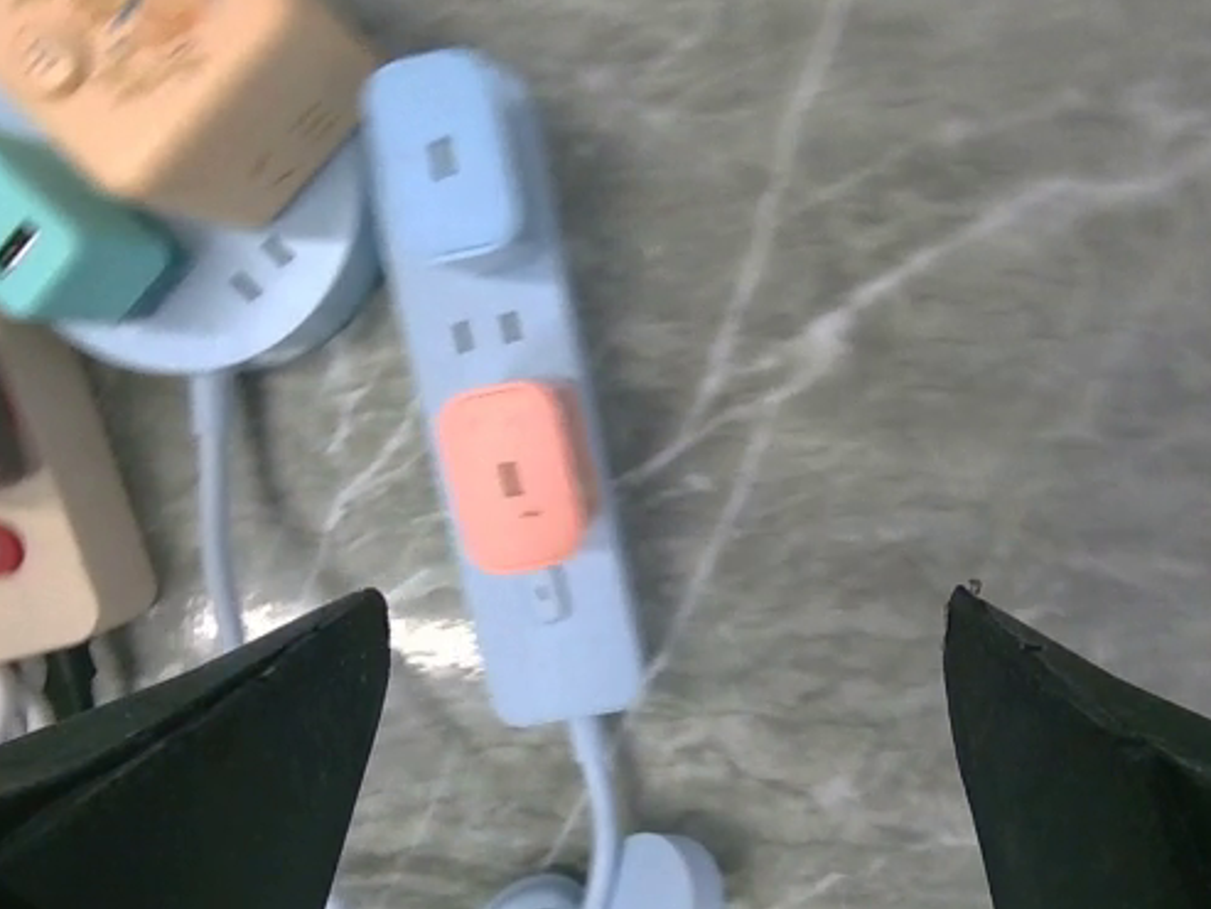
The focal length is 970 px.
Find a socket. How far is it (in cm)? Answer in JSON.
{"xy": [455, 143], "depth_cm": 20.4}
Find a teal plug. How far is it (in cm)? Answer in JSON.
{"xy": [1, 207], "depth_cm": 20.2}
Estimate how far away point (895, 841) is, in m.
0.306
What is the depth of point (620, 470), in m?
0.286
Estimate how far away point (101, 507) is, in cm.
27.3
